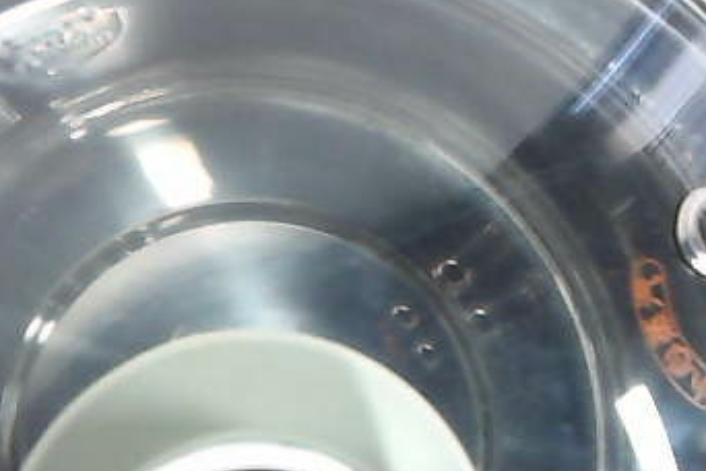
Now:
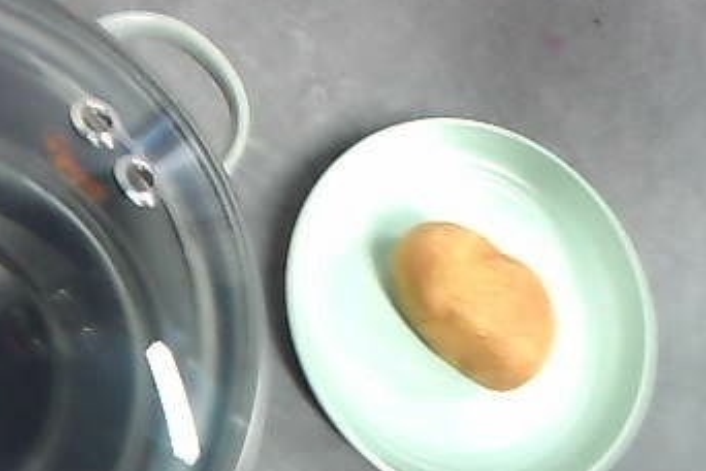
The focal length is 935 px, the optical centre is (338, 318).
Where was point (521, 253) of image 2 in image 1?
out of view
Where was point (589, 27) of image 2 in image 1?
out of view
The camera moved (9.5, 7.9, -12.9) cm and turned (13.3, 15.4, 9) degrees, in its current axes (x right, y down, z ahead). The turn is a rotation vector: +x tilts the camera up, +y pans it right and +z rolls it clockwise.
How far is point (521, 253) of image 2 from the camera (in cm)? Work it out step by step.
Same point in image 1: out of view, so can't triangulate
Depth ≈ 51.7 cm
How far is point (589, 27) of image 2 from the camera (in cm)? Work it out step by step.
Same point in image 1: out of view, so can't triangulate
Depth ≈ 58.2 cm
